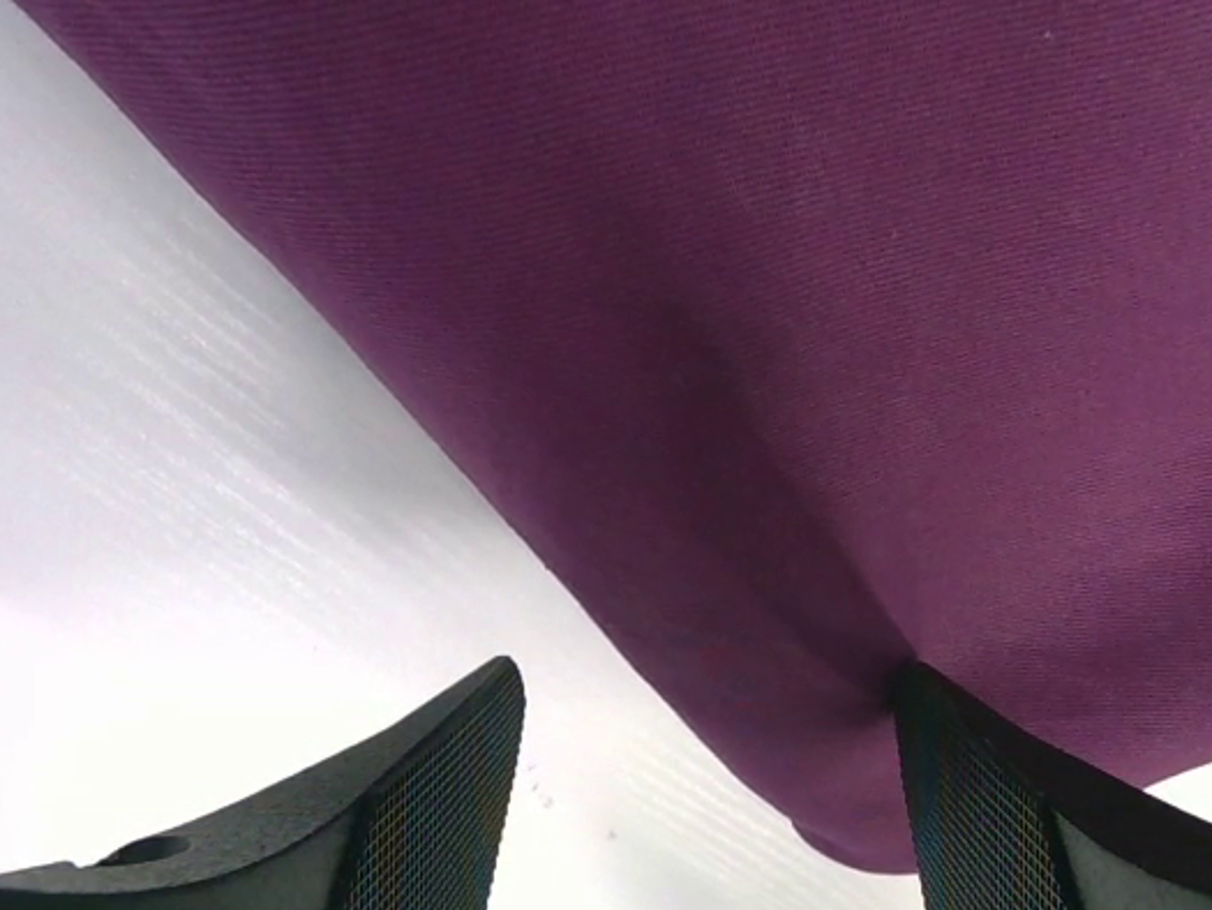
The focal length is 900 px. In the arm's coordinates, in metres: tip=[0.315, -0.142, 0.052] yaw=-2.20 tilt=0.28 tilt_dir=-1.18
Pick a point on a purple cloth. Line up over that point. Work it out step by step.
Purple cloth: at (989, 340)
Spot straight below the gripper: (705, 672)
Gap right in the image ≈ 0.037 m
Gap up in the image ≈ 0.058 m
Image right, in the arm's axes = (cos(yaw), sin(yaw)) = (cos(-2.20), sin(-2.20)) = (-0.589, -0.808)
Image up, in the arm's axes = (-sin(yaw), cos(yaw)) = (0.808, -0.589)
Move = gap right × image right + gap up × image up = 0.037 × (-0.589, -0.808) + 0.058 × (0.808, -0.589) = (0.025, -0.064) m
New position = tip + move = (0.315, -0.142) + (0.025, -0.064) = (0.340, -0.206) m
Length of the move = √(0.025² + (-0.064)²) = 0.069 m
Lined up before moving (within 0.02 m)? 0.069 ≥ 0.02, so no
